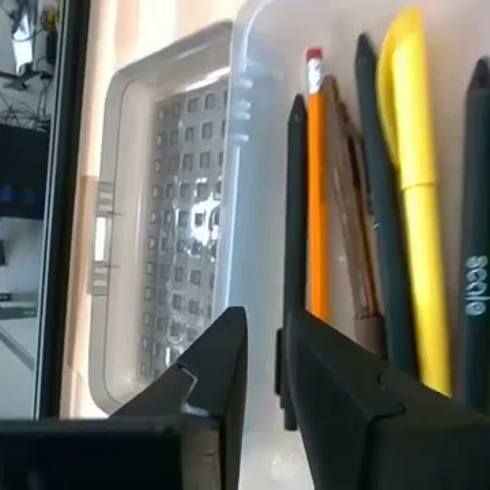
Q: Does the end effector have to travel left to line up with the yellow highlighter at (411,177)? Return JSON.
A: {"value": false}
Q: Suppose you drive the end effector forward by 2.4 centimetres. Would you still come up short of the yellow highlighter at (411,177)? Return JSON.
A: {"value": true}
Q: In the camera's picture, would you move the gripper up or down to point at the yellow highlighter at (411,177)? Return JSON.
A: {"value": "up"}
